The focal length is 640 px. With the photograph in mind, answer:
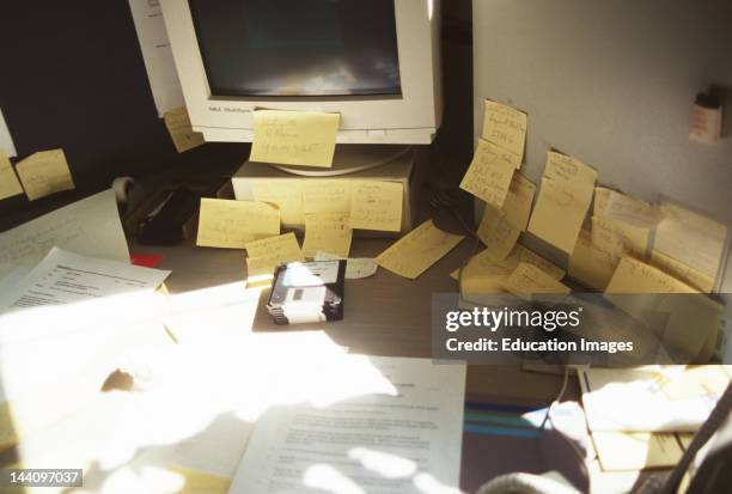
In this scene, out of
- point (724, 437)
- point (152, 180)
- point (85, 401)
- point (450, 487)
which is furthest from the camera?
point (152, 180)

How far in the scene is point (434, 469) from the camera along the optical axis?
734 millimetres

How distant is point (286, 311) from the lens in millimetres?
955

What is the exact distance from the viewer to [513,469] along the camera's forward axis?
733 millimetres

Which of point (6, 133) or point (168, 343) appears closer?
point (168, 343)

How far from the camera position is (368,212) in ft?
3.65

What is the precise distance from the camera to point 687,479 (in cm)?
66

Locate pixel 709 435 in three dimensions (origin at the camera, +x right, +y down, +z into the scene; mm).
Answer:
(313, 172, 580)

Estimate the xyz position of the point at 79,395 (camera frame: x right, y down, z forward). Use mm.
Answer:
(-397, 206, 883)

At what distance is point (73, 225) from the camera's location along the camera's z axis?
3.89ft

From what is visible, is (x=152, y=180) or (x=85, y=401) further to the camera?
(x=152, y=180)

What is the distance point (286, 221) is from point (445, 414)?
0.52 m

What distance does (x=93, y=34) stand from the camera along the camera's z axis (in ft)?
3.87

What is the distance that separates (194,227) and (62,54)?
395 mm

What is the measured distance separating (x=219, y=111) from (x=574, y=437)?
790mm

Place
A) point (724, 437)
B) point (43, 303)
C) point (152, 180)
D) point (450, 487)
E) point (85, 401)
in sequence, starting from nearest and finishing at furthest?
point (724, 437) < point (450, 487) < point (85, 401) < point (43, 303) < point (152, 180)

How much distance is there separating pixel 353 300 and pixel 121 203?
554 millimetres

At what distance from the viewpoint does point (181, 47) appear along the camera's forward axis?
1.08 m

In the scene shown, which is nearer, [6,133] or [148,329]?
[148,329]

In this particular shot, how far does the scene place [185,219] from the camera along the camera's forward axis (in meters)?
1.21

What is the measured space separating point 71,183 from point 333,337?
27.0 inches

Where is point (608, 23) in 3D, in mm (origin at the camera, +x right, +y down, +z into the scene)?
(288, -266, 757)

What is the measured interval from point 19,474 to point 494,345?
642mm
